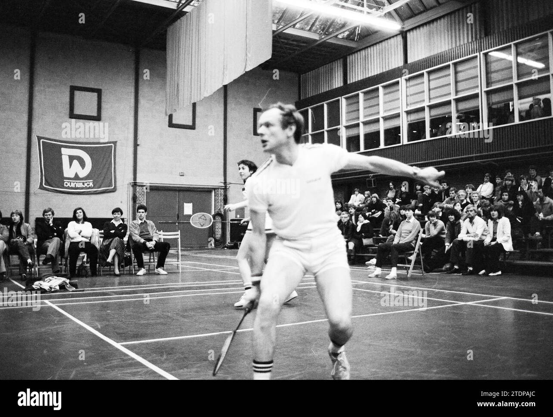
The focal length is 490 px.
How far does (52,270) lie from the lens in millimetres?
10480

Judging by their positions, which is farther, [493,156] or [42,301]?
[493,156]

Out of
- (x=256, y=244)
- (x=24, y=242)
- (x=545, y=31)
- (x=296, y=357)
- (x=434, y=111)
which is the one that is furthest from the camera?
(x=434, y=111)

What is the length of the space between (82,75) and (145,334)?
60.8ft

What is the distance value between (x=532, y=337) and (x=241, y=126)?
21056 millimetres

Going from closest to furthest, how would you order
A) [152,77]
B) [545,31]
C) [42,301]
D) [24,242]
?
[42,301]
[24,242]
[545,31]
[152,77]

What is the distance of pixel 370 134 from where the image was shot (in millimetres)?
20851

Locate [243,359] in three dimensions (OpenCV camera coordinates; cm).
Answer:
(-27, 122, 401)

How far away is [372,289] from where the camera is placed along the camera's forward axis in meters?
8.82

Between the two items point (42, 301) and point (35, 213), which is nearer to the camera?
point (42, 301)

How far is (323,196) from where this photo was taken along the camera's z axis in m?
3.07

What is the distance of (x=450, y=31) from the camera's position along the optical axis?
60.5 ft

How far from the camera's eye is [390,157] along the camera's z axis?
64.0ft

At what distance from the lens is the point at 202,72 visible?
637 inches

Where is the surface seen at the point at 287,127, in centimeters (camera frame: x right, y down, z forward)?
(7, -49, 299)

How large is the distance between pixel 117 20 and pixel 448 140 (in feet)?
45.9

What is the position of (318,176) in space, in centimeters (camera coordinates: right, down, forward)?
(26, -20, 304)

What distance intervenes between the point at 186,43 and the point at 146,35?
195 inches

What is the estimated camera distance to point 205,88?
16.0 meters

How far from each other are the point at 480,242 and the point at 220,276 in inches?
234

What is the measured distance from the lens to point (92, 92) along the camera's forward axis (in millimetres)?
20894

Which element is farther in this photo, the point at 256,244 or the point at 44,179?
the point at 44,179

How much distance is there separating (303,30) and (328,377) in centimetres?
2044
